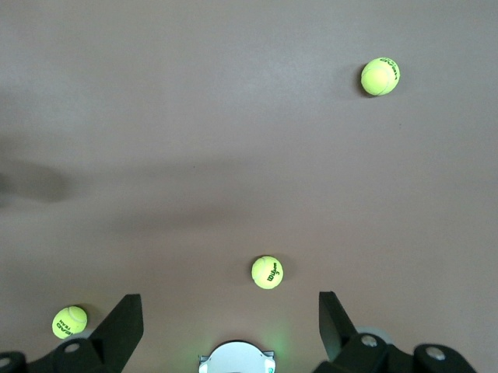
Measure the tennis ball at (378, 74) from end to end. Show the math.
Actual span ≈ 6.5 cm
Opposite edges: (367, 63), (393, 89)
Span in the image = √((393 − 367)² + (89 − 63)²) = 37 px
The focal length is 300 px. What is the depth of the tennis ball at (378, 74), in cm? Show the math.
Depth = focal length × actual span / span in the image = 300 × 6.5 / 37 = 52.7 cm
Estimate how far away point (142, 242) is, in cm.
66.9
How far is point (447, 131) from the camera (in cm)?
61.2
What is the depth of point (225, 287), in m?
0.70
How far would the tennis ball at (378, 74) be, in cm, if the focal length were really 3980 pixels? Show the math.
Depth = focal length × actual span / span in the image = 3980 × 6.5 / 37 = 699.2 cm
